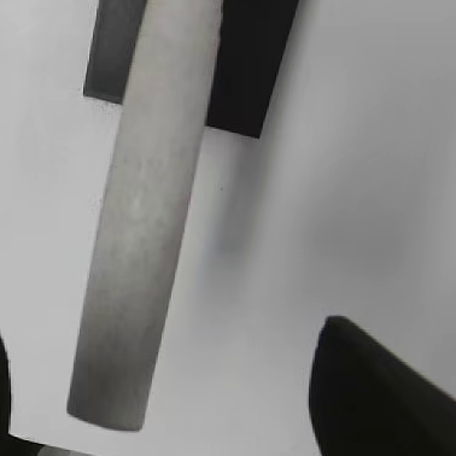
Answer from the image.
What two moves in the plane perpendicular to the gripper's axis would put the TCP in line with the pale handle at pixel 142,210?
Left: 4 mm; up: 29 mm.

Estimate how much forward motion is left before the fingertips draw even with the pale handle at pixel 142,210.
Roughly 17 mm.

